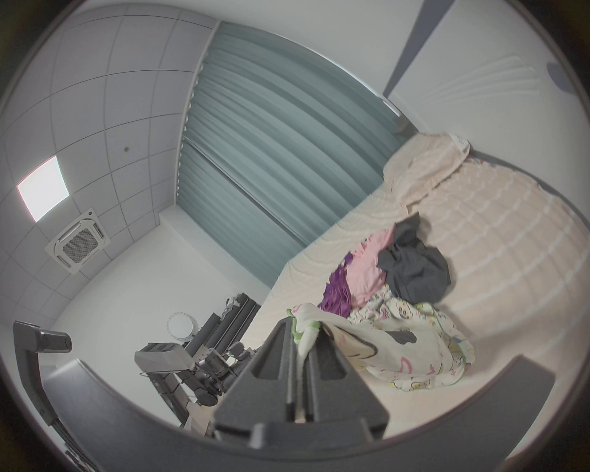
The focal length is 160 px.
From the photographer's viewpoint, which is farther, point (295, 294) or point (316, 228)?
point (316, 228)

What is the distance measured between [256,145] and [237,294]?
269.6 cm

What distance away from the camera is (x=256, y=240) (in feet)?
8.276

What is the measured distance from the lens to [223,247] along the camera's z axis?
3.072 metres

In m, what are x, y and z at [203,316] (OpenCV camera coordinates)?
(-1.706, 1.495, 2.549)

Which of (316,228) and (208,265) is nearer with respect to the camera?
(316,228)

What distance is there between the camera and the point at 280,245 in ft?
7.741

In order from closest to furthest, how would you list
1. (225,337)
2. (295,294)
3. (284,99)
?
(295,294), (284,99), (225,337)

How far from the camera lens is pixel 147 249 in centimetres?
253.6

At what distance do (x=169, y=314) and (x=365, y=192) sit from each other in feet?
11.672

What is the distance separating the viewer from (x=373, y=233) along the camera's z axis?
2.483 feet

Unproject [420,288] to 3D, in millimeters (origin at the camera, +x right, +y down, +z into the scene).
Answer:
(294, 121, 301)

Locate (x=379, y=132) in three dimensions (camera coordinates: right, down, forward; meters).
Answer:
(0.781, -0.952, 1.189)

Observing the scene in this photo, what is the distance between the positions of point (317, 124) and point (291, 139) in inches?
12.22

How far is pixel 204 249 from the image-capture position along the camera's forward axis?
9.520ft

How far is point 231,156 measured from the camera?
1831mm

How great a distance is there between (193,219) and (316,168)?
2.834 m

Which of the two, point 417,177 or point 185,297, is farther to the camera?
point 185,297

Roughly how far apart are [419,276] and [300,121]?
5.202ft

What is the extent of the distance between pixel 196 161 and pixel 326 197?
6.806ft

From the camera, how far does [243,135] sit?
5.294 feet

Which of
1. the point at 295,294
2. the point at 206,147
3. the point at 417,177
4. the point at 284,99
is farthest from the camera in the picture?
the point at 206,147

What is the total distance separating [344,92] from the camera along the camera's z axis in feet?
3.504
